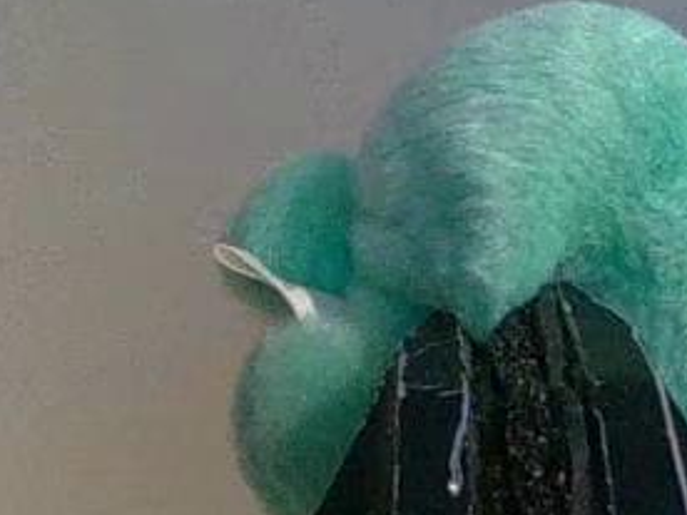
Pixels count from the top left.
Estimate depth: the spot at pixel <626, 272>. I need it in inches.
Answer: 4.3 inches
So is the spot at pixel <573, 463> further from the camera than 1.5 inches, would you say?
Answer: yep
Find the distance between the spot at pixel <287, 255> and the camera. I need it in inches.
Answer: 4.8 inches
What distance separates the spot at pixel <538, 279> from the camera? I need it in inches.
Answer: 4.1 inches
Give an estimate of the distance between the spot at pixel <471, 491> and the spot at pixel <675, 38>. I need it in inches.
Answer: 2.7 inches
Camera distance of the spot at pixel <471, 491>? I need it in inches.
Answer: 3.0 inches
